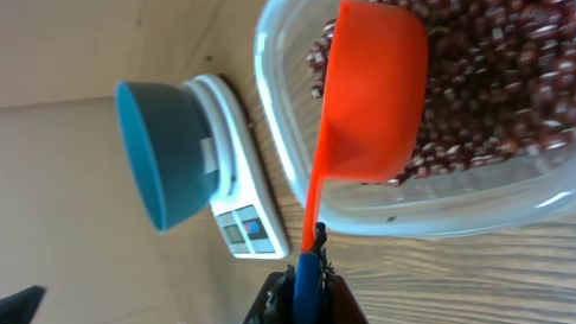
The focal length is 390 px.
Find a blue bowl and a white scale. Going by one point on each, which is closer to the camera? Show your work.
Blue bowl: pixel (161, 118), depth ~ 35.5 cm
White scale: pixel (243, 207), depth ~ 41.9 cm
Compare the depths: 35.5 < 41.9
Answer: blue bowl
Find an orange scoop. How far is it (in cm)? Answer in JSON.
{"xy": [375, 88], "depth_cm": 11.7}
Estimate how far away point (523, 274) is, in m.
0.187
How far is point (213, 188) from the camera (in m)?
0.405
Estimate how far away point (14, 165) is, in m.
0.950
